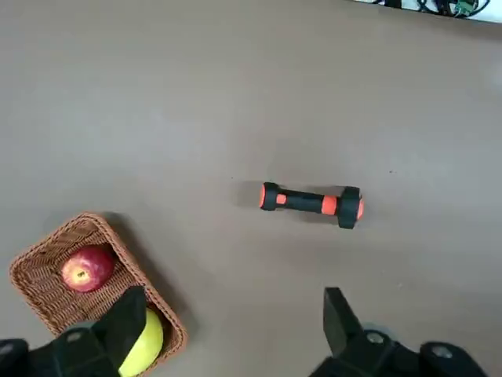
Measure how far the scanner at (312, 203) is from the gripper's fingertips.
I'd put it at 14.6 in.
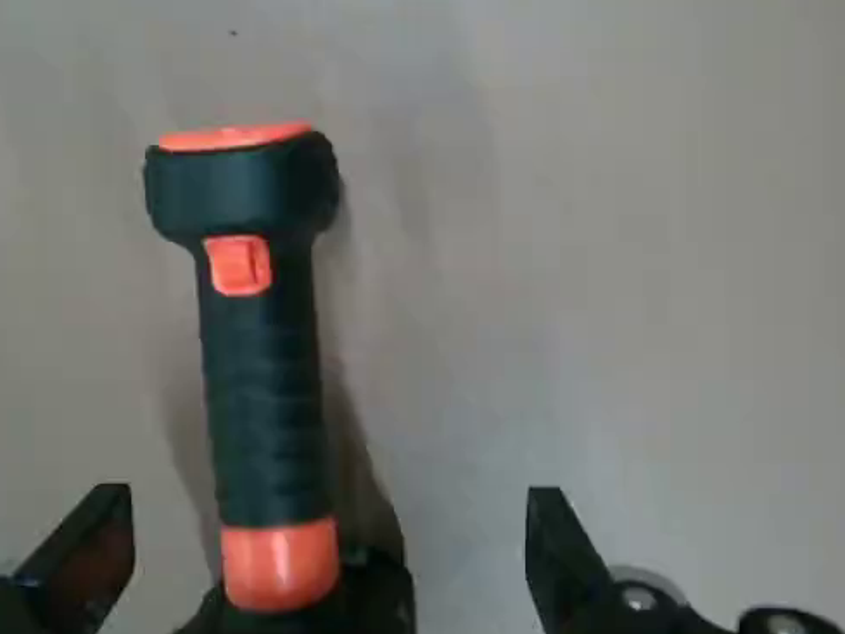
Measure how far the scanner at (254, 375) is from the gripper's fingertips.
I'd put it at 1.5 in.
